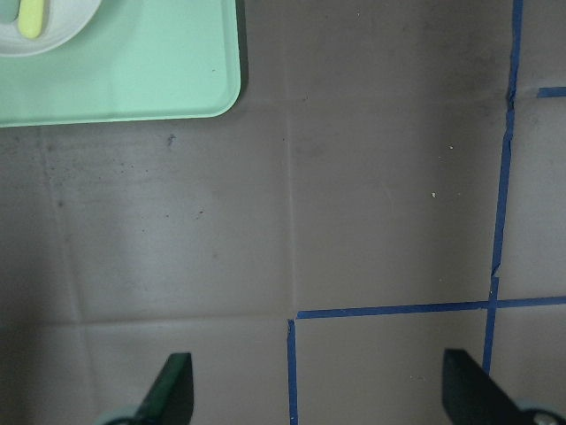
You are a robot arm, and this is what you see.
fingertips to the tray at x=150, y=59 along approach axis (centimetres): 25.5
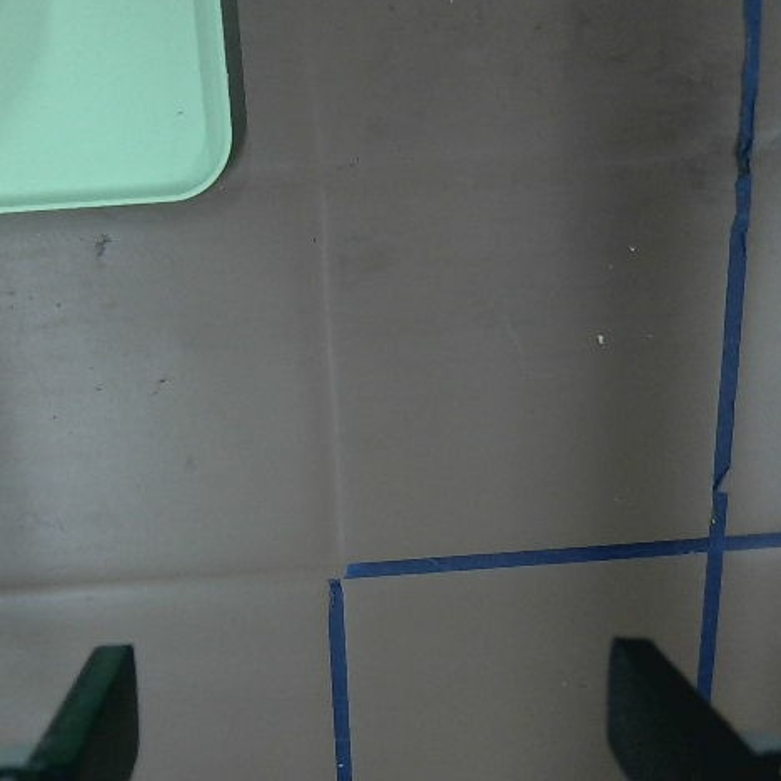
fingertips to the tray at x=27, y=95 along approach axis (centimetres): 25.5
